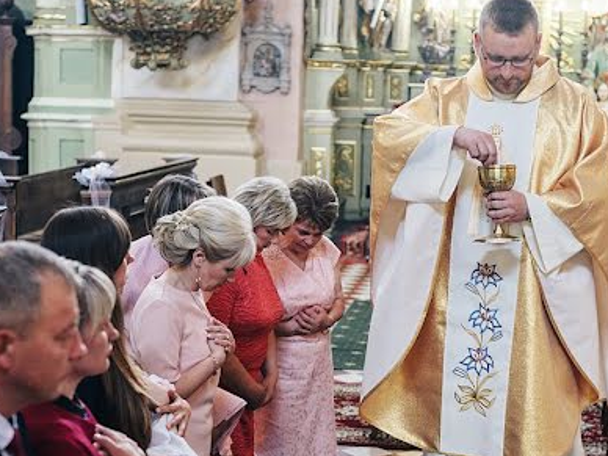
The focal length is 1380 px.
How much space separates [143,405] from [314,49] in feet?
42.7

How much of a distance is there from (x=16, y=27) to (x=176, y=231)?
917 centimetres

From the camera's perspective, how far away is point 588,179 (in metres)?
4.59

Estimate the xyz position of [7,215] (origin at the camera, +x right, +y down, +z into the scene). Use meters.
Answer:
(-1.46, -0.06, 6.80)

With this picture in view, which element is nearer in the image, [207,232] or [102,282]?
[102,282]

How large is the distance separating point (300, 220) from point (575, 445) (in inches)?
63.1

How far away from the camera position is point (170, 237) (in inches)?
176

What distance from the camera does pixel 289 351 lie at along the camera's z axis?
5949mm

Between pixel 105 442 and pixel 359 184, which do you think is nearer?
pixel 105 442

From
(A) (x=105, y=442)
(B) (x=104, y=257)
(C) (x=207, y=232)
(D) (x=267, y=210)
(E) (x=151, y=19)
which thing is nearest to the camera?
(A) (x=105, y=442)

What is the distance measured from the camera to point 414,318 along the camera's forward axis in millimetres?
4759

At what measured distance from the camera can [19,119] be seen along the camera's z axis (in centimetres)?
1315

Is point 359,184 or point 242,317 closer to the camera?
point 242,317

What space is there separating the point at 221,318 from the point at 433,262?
3.55 feet

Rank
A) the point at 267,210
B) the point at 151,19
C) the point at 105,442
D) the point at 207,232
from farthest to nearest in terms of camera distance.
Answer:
1. the point at 151,19
2. the point at 267,210
3. the point at 207,232
4. the point at 105,442

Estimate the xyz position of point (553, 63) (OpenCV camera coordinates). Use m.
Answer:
(0.88, -0.58, 4.86)

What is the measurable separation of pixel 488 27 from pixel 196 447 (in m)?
1.69

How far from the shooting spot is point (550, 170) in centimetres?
466

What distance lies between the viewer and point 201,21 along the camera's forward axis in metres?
10.8

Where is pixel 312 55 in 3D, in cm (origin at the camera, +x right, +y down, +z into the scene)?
(10, -197, 1588)

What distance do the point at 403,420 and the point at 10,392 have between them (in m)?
2.80

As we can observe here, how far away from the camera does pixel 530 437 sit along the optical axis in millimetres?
4608

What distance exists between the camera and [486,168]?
4.41 metres
